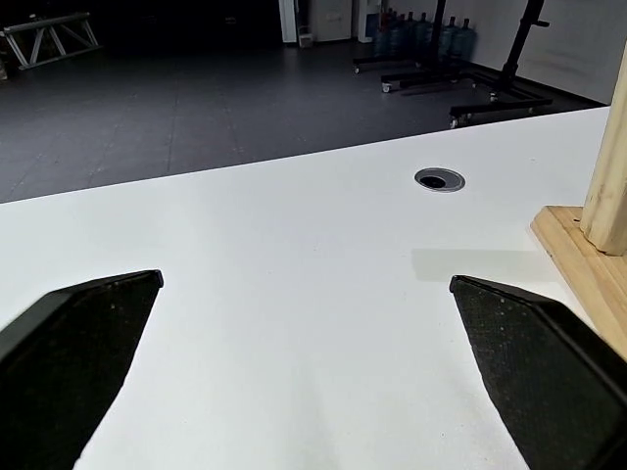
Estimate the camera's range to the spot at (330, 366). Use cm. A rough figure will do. 20
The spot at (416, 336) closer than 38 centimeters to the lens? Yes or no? yes
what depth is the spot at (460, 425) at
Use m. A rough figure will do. 0.17
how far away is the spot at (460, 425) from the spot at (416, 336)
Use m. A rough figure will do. 0.06
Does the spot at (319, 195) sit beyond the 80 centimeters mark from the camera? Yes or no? no
